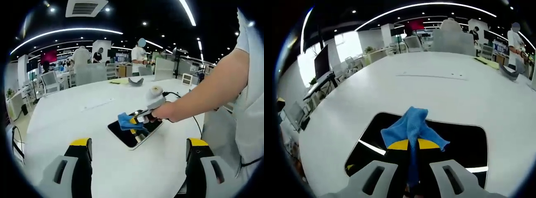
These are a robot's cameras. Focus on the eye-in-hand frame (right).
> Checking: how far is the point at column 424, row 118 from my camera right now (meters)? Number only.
0.134
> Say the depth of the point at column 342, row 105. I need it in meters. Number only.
0.251
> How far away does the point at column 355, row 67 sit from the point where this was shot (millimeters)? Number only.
3209
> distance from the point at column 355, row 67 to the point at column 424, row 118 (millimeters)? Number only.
4271
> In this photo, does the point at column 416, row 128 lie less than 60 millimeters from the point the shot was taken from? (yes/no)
no
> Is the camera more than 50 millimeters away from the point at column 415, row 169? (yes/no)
yes
